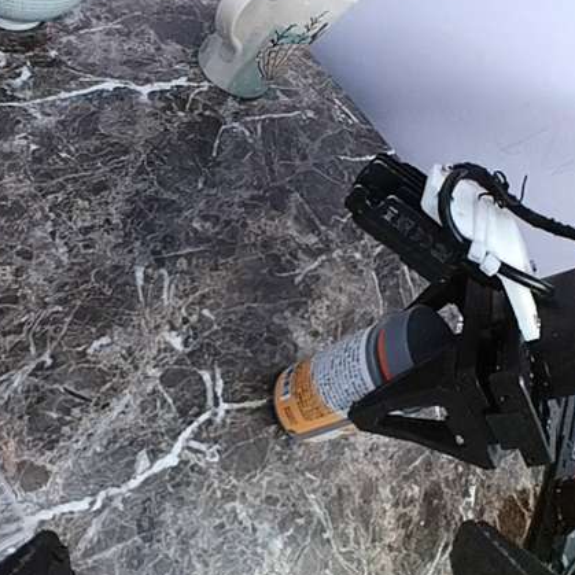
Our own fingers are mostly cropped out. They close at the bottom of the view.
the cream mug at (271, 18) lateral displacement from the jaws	Right: 0.8 cm.
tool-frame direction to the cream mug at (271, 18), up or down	Up.
